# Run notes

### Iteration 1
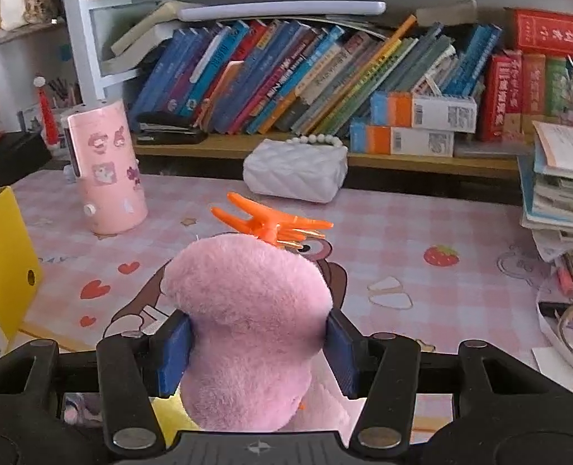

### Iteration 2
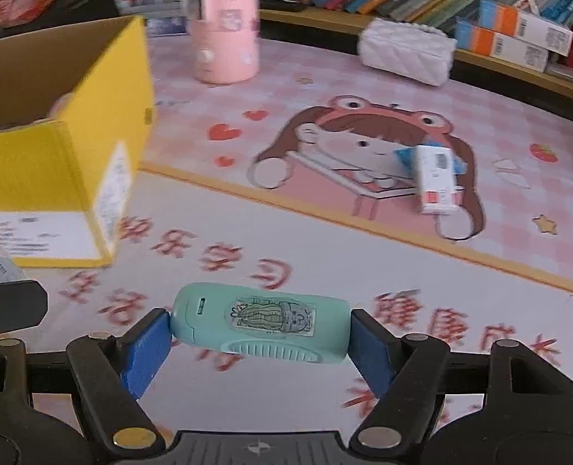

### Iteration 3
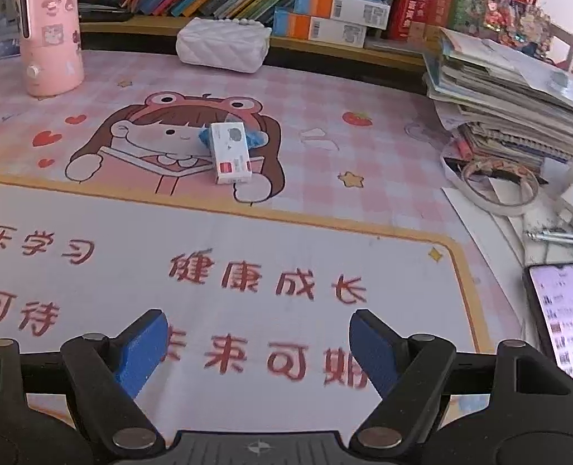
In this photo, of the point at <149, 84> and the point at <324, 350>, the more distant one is the point at <149, 84>.
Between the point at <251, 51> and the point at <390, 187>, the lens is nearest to the point at <390, 187>.
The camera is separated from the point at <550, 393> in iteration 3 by 7 cm.
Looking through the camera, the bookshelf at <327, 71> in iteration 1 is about 59 cm away.
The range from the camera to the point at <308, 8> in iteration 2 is 63 cm.
